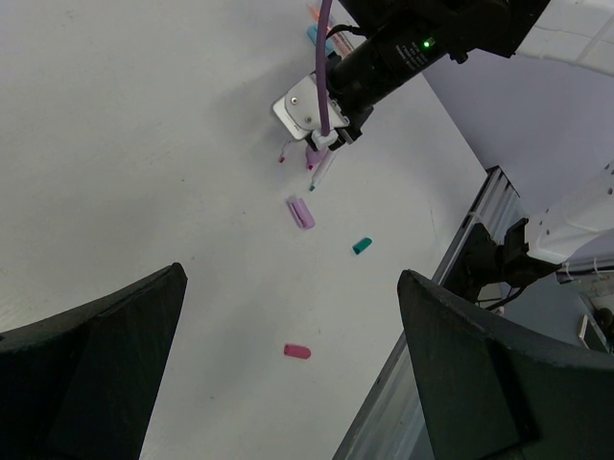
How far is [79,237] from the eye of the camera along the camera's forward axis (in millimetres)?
344

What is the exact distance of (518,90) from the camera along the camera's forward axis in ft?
2.324

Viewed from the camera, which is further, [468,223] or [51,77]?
[468,223]

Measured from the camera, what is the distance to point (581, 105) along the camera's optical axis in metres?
0.668

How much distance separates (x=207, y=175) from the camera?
1.412 ft

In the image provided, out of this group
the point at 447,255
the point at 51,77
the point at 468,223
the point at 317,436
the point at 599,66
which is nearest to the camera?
the point at 599,66

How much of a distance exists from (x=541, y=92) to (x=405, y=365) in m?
0.562

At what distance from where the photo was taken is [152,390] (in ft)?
0.394

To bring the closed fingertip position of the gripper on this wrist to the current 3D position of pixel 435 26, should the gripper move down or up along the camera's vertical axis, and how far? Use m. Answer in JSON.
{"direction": "up", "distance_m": 0.184}

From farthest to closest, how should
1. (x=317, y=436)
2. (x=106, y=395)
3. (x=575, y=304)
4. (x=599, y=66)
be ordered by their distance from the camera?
(x=575, y=304)
(x=317, y=436)
(x=599, y=66)
(x=106, y=395)

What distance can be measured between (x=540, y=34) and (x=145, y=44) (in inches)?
15.63

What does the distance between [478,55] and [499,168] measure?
0.818ft

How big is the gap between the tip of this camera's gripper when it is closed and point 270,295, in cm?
29.9

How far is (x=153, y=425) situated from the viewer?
343 mm

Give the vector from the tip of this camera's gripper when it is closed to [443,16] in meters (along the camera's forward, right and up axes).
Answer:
(0.139, 0.113, 0.185)

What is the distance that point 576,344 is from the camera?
0.841 metres

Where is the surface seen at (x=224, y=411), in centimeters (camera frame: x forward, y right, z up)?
(38.0, -8.3, -18.3)

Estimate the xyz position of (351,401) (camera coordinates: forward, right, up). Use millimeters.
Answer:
(470, 58, -212)

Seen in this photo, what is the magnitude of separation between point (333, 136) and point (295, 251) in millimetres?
177

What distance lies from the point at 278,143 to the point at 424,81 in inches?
16.06

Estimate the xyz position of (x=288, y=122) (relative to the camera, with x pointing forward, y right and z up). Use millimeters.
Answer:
(325, -15, 96)

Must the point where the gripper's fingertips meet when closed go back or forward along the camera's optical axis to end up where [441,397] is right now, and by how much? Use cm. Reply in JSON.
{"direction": "back", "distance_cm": 4.7}

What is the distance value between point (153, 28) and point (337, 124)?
26.1 cm

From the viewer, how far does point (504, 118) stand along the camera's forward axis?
2.479ft

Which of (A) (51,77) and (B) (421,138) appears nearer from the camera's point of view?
(A) (51,77)

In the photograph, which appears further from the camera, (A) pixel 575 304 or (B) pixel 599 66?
(A) pixel 575 304

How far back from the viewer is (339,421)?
45.4cm
